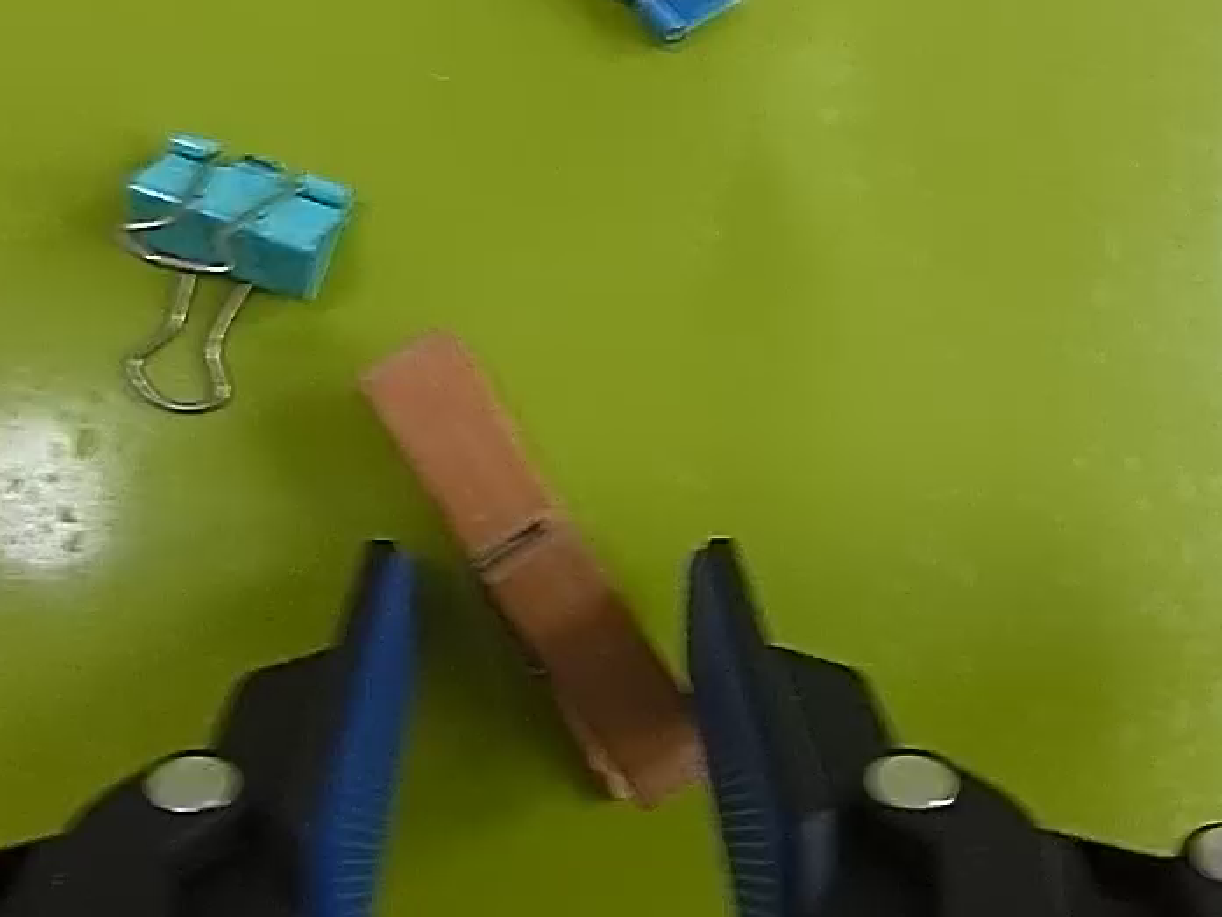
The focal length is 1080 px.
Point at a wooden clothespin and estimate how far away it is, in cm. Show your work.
Pixel: (623, 707)
Edges: (405, 347), (673, 790)
Apparent size = √((673 − 405)² + (790 − 347)²) = 518 px
Actual size ≈ 6.0 cm
Depth = focal length × actual size / apparent size = 1080 × 6.0 / 518 = 12.5 cm
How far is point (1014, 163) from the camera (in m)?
0.154
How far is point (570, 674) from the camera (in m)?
0.116
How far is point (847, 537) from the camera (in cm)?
13.6
